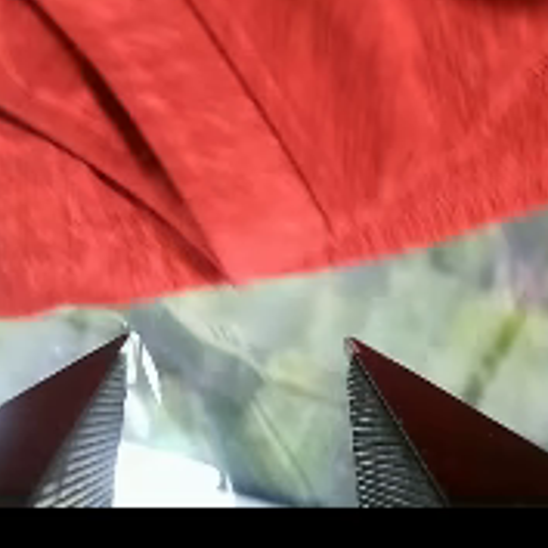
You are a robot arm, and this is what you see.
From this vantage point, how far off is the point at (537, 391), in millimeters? 223
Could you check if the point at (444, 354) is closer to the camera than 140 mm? no
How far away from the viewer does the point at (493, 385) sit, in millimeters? 219
